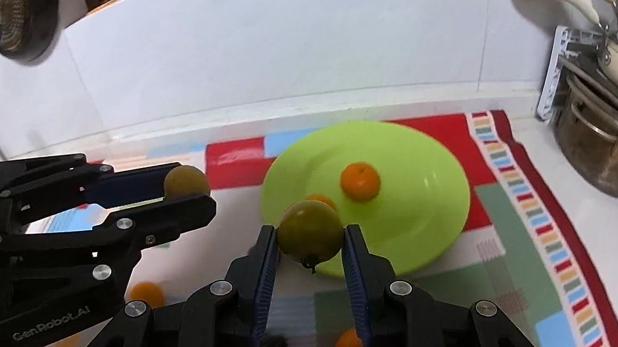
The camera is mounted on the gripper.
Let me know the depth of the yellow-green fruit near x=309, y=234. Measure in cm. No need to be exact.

Around 11 centimeters.

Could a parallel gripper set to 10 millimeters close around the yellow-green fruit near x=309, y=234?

No

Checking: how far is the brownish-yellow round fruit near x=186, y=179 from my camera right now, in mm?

Roughly 142 millimeters from the viewpoint.

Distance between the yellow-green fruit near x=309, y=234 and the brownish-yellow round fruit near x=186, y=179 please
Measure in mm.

It's about 76 millimeters.

